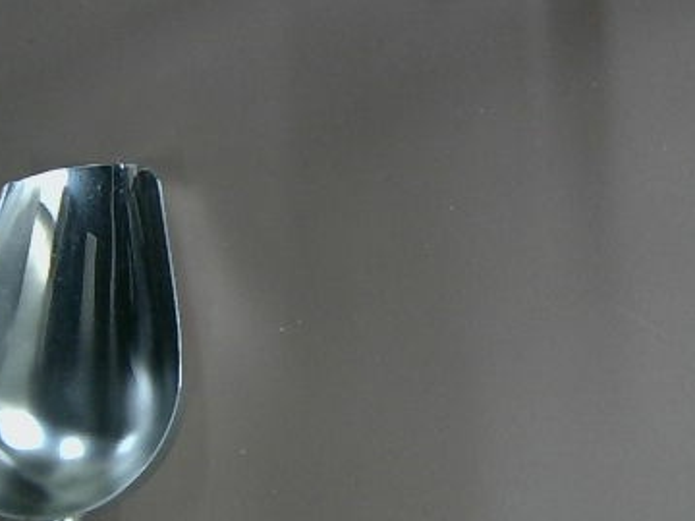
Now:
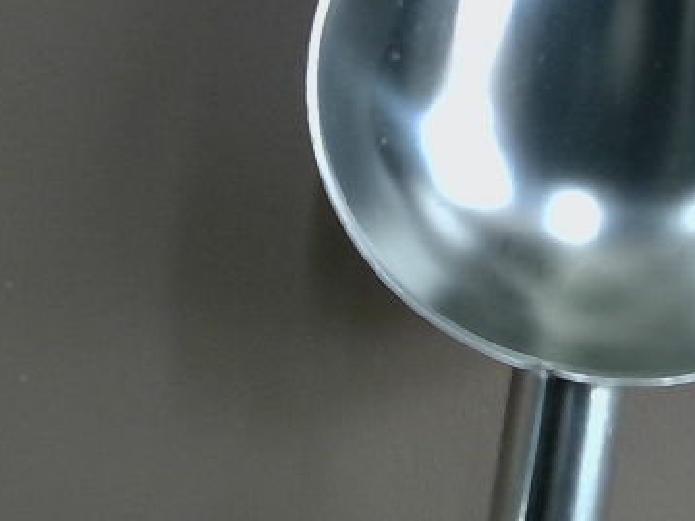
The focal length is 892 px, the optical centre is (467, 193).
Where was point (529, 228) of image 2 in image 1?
[51, 454]
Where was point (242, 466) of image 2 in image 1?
out of view
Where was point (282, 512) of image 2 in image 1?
out of view
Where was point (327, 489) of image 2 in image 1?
out of view
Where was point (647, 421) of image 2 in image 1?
out of view
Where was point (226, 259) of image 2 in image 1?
out of view
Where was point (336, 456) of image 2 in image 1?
out of view
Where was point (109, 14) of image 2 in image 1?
out of view
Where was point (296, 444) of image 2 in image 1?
out of view
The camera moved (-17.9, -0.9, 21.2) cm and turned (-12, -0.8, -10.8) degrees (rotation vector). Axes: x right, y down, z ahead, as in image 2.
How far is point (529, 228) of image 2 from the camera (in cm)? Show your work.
Same point in image 1: (51, 454)
Lens distortion: small
Corrected for the turn = (51, 454) rotated by (12, 0.8, 10.8) degrees = (55, 183)
Disparity in x = 55 - 529 = -474 px
Pixels from centre = 55 - 467 = -412 px
Depth = (focal length * move right - pixels from centre * move ahead) / disparity = (892 * (-17.9) - (-412) * 21.2) / (-474) = (-15966.8 - (-8734.4)) / (-474) = -7232.4 / (-474) = 15.3 cm
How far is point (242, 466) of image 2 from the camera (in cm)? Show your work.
Same point in image 1: out of view, so can't triangulate
Depth: about 19.1 cm
